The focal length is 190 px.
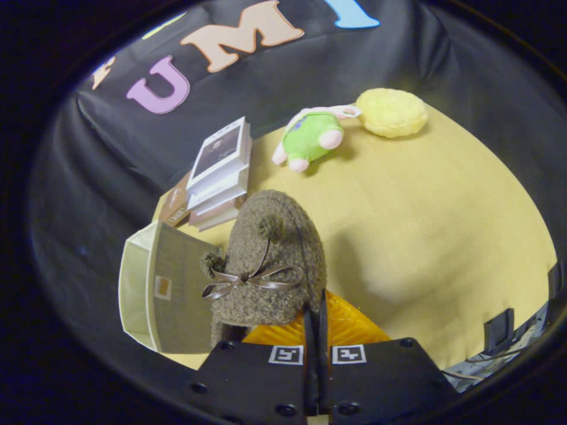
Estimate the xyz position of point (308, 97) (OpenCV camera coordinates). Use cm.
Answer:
(7.1, -51.7, 63.0)

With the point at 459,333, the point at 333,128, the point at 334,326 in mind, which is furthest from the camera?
the point at 333,128

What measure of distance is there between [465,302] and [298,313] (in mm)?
273

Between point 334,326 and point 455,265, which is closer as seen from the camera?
point 334,326

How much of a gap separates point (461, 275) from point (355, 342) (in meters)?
0.255

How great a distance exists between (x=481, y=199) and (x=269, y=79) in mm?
771

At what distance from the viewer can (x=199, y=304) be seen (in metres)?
0.297

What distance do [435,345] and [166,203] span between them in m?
0.882

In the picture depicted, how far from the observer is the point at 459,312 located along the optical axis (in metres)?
0.156

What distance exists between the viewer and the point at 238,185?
1.349 ft

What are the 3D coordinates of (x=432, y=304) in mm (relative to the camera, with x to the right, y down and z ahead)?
(211, 156, 189)

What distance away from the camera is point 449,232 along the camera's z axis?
22.1 cm

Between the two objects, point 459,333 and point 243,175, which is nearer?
point 459,333

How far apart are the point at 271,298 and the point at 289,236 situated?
5.1cm

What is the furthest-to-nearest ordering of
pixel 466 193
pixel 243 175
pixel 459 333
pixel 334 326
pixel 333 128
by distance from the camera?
pixel 243 175, pixel 333 128, pixel 466 193, pixel 459 333, pixel 334 326

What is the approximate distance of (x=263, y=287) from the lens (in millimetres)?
111

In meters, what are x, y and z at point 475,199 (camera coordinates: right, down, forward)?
(0.328, -0.032, 0.212)

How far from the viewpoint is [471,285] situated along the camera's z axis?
0.164 meters

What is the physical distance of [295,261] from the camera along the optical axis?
4.94 inches

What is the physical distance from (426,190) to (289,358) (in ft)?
1.146

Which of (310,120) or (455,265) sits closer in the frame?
(455,265)

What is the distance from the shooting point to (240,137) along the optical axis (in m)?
0.459

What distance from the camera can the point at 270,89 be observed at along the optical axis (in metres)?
0.601
